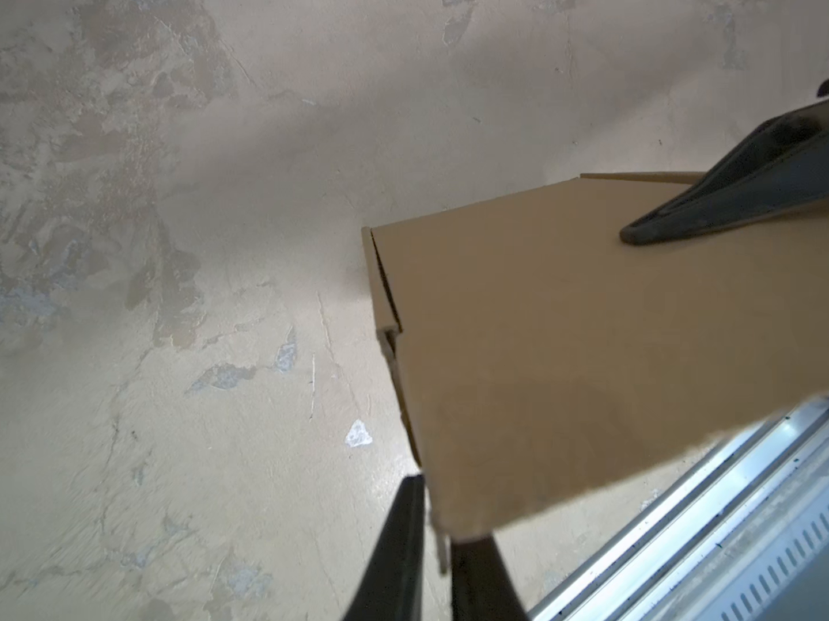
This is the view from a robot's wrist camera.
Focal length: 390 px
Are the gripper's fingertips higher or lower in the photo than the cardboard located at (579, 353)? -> lower
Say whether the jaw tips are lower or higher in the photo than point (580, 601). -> higher
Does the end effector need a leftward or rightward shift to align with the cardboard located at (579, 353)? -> right
